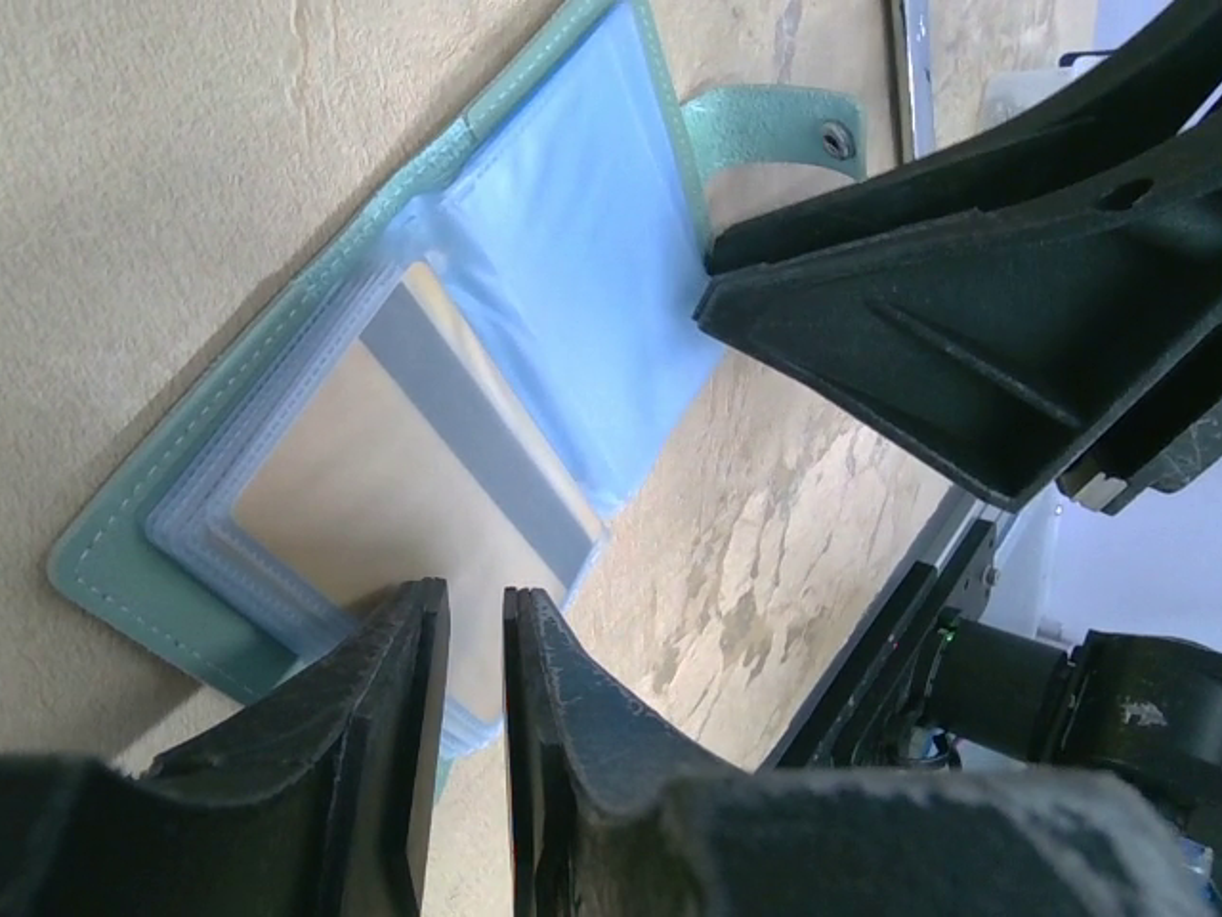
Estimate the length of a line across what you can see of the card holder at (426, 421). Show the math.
True span ~ 15.5 cm
Opposite edges: (238, 698), (658, 53)
Span in the image = sqrt((658 - 238)**2 + (698 - 53)**2) = 770 px
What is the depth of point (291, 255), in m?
0.14
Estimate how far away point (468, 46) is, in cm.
15.1
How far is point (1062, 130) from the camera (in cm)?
18.2
